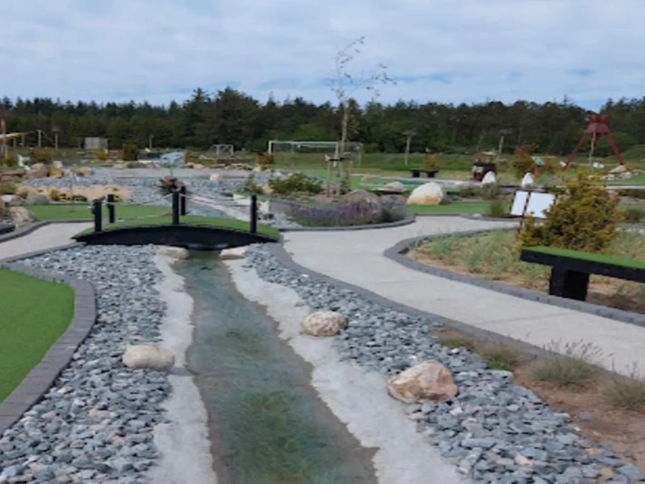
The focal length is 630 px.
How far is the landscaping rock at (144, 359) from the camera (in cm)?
445.3
